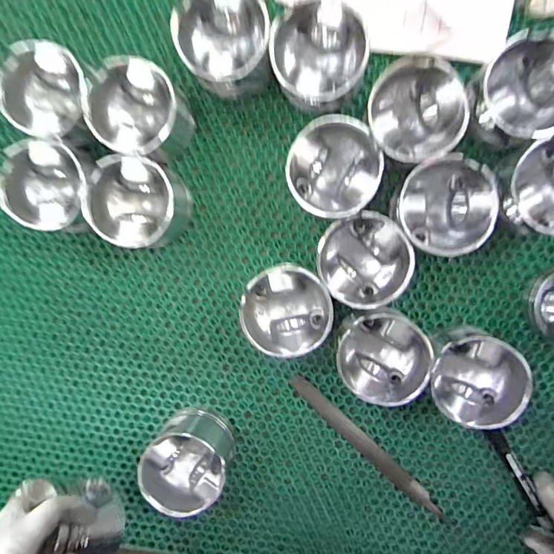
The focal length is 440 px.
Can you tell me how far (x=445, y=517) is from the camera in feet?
1.584

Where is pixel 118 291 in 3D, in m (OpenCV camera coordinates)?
(-0.182, 0.017, 0.501)

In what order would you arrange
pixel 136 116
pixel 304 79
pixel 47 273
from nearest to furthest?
pixel 304 79, pixel 136 116, pixel 47 273

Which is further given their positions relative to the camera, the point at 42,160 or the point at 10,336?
the point at 10,336

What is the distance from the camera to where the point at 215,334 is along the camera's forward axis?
495 millimetres

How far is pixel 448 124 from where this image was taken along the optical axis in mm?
402

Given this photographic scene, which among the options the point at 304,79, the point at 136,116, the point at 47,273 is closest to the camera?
the point at 304,79

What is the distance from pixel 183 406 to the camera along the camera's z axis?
1.636 ft

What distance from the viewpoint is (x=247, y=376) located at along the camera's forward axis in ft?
1.618

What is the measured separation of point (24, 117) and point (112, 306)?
0.214m

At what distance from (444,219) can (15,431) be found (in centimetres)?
54.3

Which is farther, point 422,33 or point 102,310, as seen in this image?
point 102,310

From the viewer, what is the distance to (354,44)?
0.411 metres

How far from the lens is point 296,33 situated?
16.59 inches

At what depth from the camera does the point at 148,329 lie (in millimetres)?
500

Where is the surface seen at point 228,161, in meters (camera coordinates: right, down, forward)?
(-0.053, -0.126, 0.475)

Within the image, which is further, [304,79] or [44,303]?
[44,303]

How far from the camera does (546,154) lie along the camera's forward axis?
412 mm

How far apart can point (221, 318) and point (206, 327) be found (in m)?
0.019

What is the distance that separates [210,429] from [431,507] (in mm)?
260

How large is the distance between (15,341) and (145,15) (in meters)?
0.396

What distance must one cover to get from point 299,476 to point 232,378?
13.5 cm

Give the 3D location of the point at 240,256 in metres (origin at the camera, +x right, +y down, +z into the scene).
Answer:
(-0.040, -0.023, 0.485)
